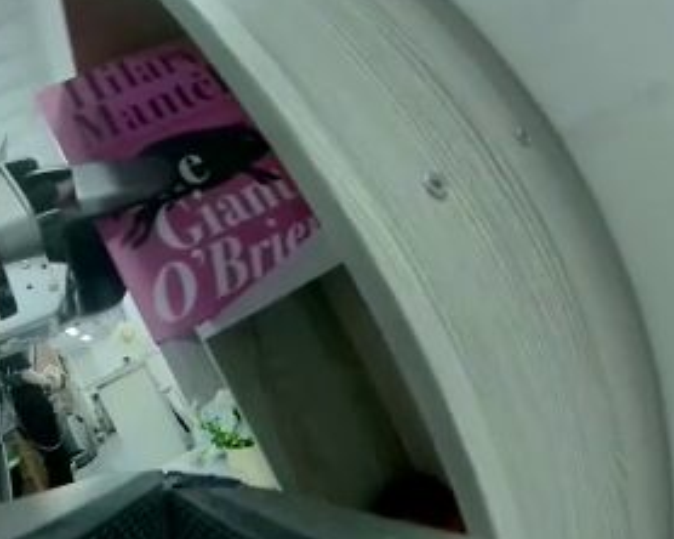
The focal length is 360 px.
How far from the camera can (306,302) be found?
37.7cm

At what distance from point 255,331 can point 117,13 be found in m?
0.32

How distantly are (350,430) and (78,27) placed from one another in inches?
17.83

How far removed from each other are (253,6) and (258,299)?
12.3 cm

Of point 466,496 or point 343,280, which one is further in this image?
point 343,280

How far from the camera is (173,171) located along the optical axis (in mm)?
256

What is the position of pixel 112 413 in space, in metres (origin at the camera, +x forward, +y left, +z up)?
(1.566, 1.107, -0.776)

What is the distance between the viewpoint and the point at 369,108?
0.12 m

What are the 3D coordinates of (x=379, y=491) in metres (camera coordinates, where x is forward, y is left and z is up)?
(0.368, -0.059, -0.225)

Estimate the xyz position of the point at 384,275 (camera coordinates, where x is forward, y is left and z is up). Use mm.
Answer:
(101, -12, -2)

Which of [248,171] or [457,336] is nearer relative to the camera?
[457,336]

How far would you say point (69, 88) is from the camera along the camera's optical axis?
0.24 metres

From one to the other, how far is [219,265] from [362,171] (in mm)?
174

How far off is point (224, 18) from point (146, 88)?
0.22 metres

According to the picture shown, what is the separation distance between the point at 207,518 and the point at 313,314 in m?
0.30

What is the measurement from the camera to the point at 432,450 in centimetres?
35.6

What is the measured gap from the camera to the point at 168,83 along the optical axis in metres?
0.28

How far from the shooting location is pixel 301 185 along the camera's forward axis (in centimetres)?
10.7

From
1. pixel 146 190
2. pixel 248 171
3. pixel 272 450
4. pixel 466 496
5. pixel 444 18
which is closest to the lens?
pixel 466 496

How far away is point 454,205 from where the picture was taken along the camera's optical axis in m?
0.12

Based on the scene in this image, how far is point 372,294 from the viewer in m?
0.11

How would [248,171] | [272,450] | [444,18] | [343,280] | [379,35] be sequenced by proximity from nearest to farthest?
[379,35] → [444,18] → [248,171] → [272,450] → [343,280]

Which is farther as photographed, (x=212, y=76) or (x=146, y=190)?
(x=212, y=76)
